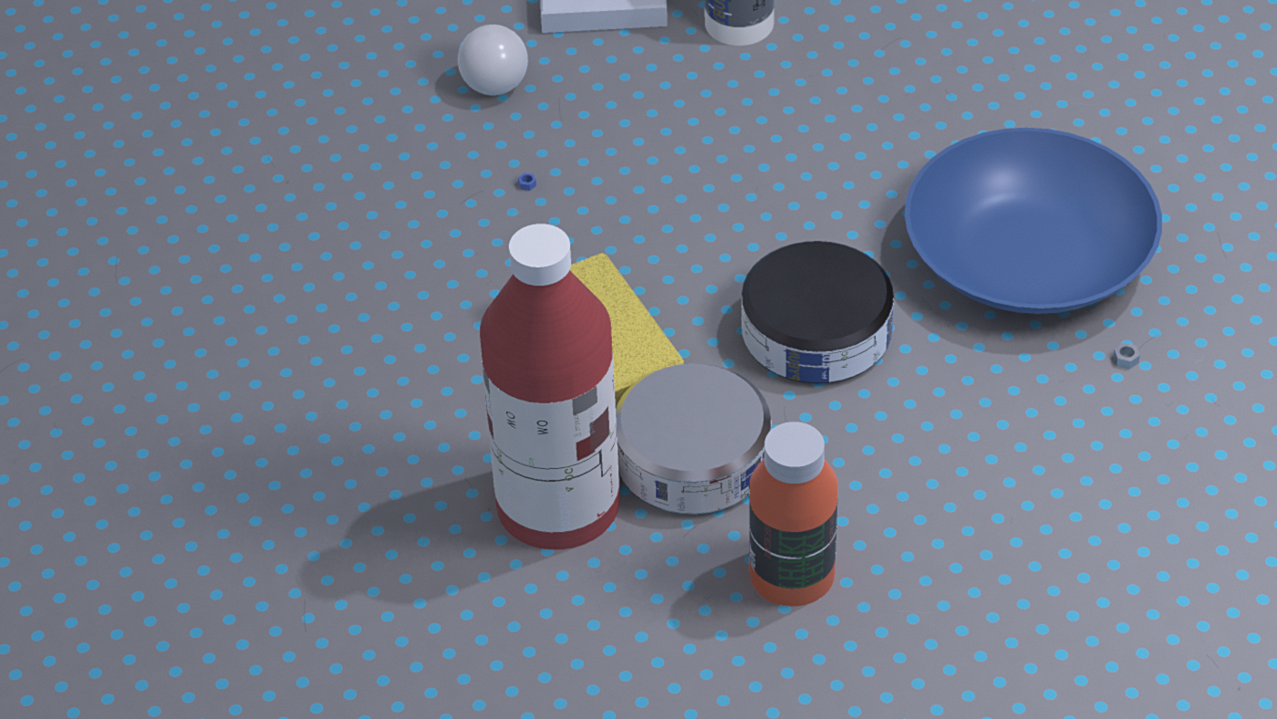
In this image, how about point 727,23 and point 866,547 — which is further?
point 727,23

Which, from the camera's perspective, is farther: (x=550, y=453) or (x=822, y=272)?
(x=822, y=272)

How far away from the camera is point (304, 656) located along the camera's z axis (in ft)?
5.098

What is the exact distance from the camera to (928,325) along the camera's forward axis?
1.701m

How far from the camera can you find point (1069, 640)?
5.078ft

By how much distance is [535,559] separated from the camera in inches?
62.73

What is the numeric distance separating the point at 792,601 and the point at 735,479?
75 millimetres

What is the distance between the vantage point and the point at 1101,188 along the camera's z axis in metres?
1.749

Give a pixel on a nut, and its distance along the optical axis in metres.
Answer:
(1126,350), 1.679 metres

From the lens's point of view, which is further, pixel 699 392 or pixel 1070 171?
pixel 1070 171

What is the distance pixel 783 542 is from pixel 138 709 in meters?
0.341

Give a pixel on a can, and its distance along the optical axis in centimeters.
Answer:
(690,437), 160.2 centimeters

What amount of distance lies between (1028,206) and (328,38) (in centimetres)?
45.4

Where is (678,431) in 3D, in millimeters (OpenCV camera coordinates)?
(21, 38, 1605)

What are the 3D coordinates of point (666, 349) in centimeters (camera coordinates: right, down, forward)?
(1.5, -0.5, 165.9)

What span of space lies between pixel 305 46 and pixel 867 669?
588mm

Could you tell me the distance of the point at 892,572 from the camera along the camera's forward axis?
1581 mm

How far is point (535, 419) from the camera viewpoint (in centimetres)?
152.1

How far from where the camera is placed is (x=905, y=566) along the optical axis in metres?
1.584
